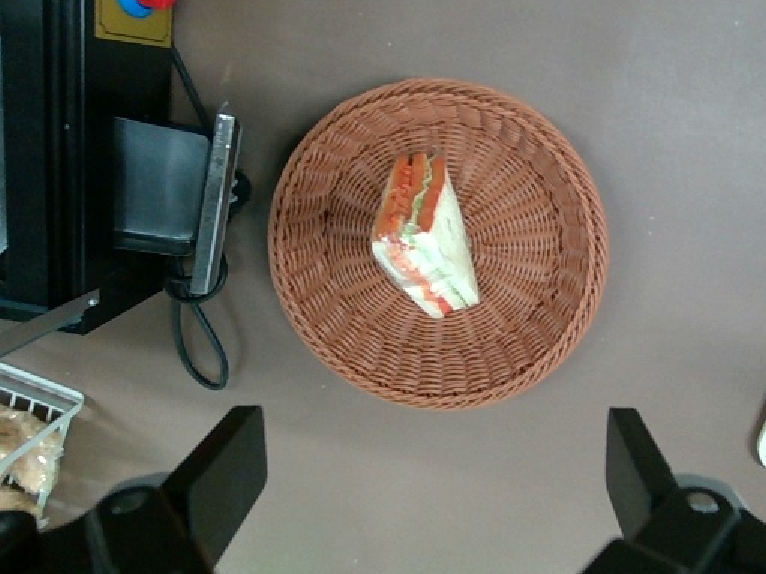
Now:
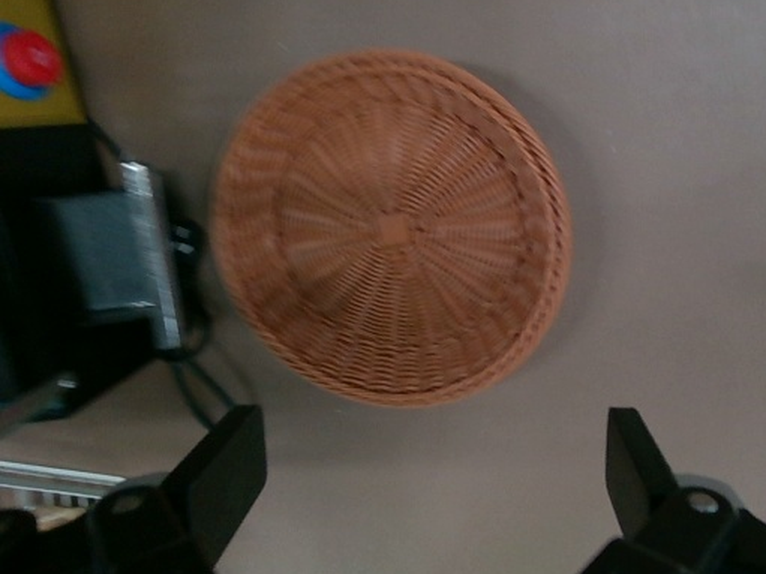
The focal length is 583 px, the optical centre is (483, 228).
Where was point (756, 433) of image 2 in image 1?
hidden
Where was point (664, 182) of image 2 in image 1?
[681, 273]
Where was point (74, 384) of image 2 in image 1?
[95, 302]
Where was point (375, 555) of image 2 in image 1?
[310, 523]
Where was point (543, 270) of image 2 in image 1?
[566, 321]
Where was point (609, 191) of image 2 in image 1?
[633, 266]
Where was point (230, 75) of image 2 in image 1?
[328, 52]
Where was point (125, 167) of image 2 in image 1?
[218, 115]
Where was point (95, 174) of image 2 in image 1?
[163, 101]
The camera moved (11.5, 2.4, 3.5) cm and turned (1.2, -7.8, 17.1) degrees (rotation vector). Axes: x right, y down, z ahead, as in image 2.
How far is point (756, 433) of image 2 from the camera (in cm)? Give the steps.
In image 1: hidden, so can't triangulate
Depth ≈ 52.8 cm
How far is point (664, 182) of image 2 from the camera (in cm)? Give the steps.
In image 1: (681, 273)
Lens distortion: small
Corrected for the turn = (681, 273) rotated by (-1.2, 7.8, -17.1) degrees = (780, 212)
Disparity in x = 780 − 664 = 116 px
Pixels from centre = 780 − 483 = 297 px
Depth = (focal length × move right − pixels from centre × move ahead) / disparity = (583 × 11.5 − 297 × 3.5) / 116 = (6704.5 − 1039.5) / 116 = 5665 / 116 = 48.8 cm
